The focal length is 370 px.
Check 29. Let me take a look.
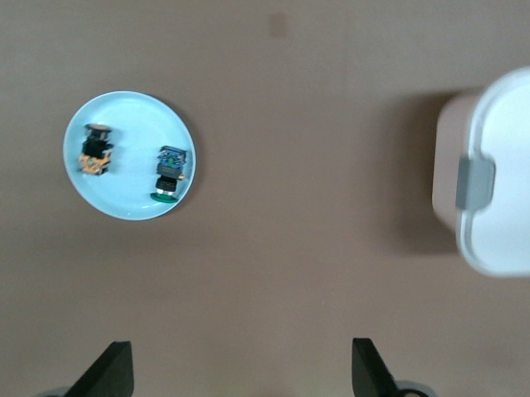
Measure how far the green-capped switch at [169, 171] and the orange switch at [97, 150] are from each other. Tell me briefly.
roughly 10.3 centimetres
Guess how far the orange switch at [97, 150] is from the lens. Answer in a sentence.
The depth is 52.0 centimetres.
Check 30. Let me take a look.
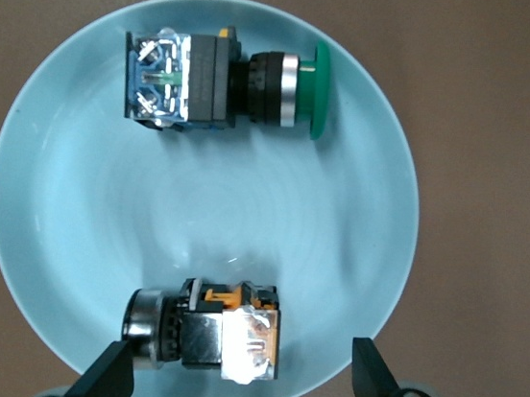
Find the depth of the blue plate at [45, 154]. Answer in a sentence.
The blue plate at [45, 154] sits about 17.0 centimetres away.
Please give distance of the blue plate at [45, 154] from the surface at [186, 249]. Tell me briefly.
Close to 7.8 centimetres.
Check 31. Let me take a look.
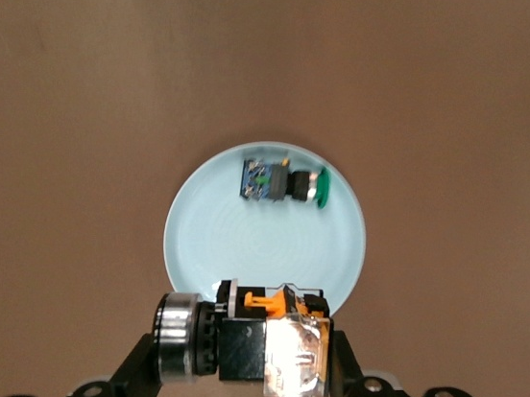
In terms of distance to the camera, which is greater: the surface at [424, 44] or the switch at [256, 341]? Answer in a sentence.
I'd go with the surface at [424, 44].
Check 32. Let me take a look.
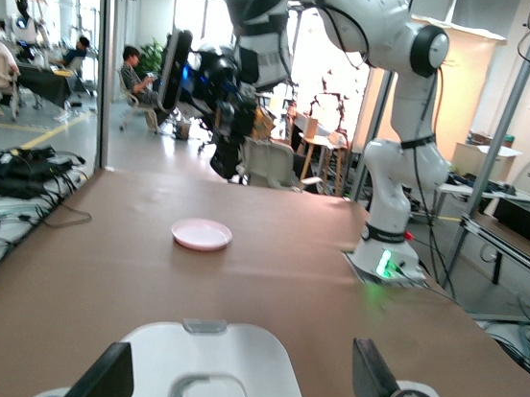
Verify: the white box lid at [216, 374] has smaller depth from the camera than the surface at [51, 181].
Yes
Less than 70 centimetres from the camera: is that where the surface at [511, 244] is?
No
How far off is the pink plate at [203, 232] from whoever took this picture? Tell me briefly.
Approximately 116.6 centimetres.
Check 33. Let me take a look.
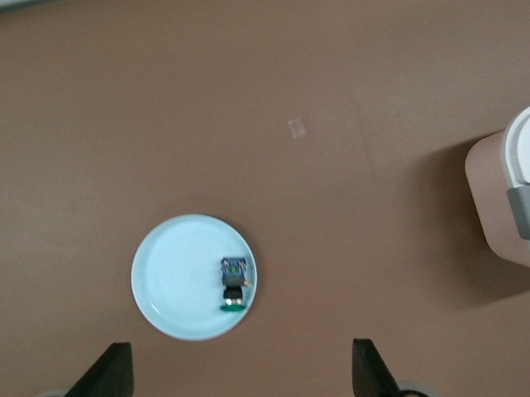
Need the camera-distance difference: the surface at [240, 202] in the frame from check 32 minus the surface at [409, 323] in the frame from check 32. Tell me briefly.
About 61.9 centimetres further away.
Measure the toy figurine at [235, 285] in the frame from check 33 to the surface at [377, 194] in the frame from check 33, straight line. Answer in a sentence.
That's roughly 25.8 centimetres.
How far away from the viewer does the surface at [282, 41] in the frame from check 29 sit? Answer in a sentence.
I'd say 51.2 centimetres.
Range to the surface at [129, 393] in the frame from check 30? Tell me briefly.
Approximately 14.7 centimetres.
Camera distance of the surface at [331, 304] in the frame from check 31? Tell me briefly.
About 35.2 centimetres.
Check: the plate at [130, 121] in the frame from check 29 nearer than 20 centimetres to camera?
No
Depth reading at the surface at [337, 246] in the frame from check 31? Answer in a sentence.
It's about 35.9 centimetres away.
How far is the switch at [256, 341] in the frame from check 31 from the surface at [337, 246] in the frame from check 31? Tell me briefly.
Somewhere around 23.5 centimetres.
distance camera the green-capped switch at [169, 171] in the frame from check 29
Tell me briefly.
52.7 centimetres.
